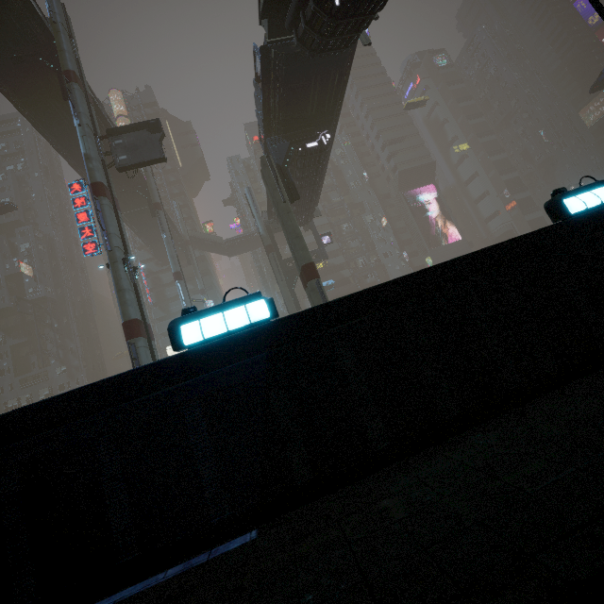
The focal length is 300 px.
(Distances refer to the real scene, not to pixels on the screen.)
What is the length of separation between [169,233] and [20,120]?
65007 mm

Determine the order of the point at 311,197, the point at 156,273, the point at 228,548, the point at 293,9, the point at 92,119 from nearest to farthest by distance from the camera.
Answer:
the point at 228,548, the point at 293,9, the point at 92,119, the point at 311,197, the point at 156,273

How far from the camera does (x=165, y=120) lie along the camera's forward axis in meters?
71.6

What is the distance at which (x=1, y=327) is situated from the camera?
2190 inches

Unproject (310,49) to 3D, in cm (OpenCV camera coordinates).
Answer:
(39, -1216, 1455)

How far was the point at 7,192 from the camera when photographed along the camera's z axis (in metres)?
60.7

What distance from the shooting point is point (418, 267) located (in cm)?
6619

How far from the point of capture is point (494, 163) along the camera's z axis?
3081 inches

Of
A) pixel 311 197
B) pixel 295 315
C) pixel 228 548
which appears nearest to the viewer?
pixel 228 548

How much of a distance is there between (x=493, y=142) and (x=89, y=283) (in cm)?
10837

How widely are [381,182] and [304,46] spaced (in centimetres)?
6093

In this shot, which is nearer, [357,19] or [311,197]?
[357,19]

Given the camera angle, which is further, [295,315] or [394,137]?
[394,137]

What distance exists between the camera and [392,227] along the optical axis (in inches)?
2692

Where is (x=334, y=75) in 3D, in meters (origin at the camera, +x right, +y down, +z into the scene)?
(1.98, -13.81, 18.38)

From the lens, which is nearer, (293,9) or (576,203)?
(576,203)

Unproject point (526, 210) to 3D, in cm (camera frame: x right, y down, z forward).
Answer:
(5571, -2264, 7506)

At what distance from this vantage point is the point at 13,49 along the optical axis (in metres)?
21.2

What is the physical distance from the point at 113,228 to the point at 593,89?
175ft

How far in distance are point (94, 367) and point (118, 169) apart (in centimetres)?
5470

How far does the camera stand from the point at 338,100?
2030 cm

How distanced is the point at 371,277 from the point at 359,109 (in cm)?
4134

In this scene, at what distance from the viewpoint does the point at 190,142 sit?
7050 centimetres
